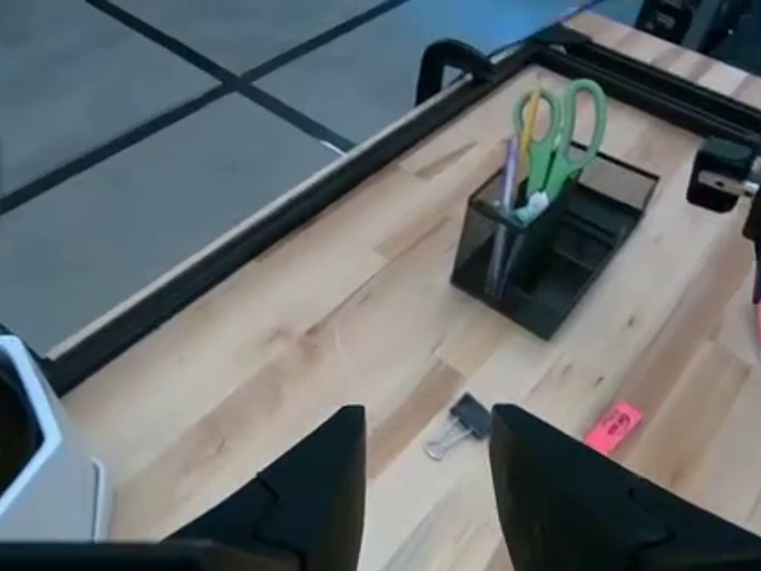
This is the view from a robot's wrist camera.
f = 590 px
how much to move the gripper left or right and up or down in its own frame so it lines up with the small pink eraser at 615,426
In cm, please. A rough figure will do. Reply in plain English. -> Go 17 centimeters to the right and 17 centimeters down.
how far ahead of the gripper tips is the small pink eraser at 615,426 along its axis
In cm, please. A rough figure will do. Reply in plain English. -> Looks like 31 centimeters.
